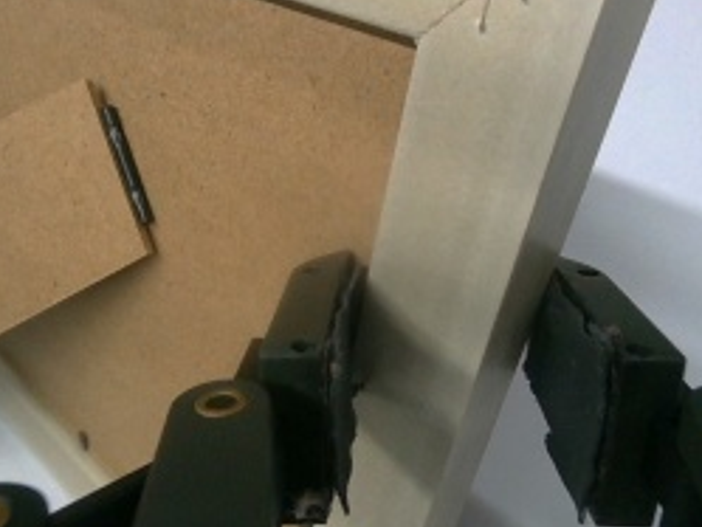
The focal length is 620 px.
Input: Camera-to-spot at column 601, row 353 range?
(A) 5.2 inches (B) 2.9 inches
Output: B
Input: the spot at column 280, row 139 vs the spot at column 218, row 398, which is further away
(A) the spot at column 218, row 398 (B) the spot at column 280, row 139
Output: B
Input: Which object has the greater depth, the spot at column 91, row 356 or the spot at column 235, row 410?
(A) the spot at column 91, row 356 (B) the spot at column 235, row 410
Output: A
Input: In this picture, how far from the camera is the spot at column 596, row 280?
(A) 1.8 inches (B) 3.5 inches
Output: B
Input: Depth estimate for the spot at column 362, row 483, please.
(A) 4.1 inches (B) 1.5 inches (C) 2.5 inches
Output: A
